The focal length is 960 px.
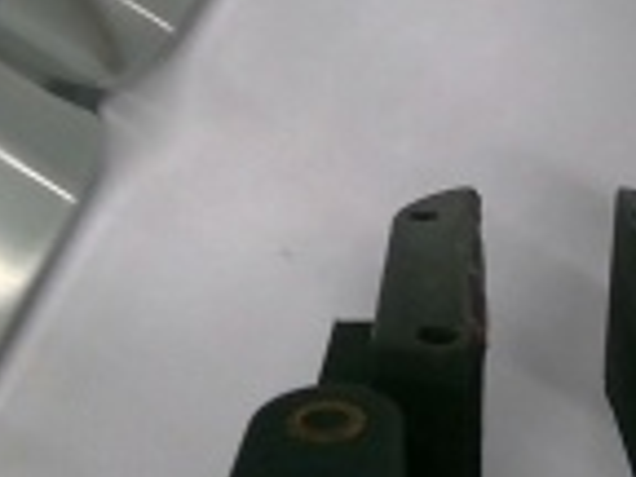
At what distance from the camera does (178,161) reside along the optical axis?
133mm

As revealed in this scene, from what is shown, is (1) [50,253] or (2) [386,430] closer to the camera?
(2) [386,430]

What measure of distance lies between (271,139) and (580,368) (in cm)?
5.1

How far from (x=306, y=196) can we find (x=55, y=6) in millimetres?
41

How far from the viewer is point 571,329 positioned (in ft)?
0.40

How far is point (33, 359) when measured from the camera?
13.7cm

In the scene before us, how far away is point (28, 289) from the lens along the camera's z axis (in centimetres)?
13.7

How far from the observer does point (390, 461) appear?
0.07 metres

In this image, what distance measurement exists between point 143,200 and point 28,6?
4.1cm

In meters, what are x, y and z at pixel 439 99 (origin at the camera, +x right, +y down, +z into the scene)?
(0.016, -0.018, 0.125)

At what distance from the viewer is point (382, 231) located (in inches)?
5.00

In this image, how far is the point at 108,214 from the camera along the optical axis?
0.441ft

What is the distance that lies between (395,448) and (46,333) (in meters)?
0.08

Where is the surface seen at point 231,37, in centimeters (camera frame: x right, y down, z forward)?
(-1.1, -2.7, 13.1)

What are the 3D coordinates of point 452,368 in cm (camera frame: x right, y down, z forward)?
(1.0, 1.0, 7.2)

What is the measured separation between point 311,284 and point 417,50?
0.03 meters

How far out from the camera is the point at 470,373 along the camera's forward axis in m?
0.07

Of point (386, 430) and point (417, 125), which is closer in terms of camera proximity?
point (386, 430)

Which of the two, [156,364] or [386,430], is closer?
[386,430]

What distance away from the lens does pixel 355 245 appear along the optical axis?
0.419 feet
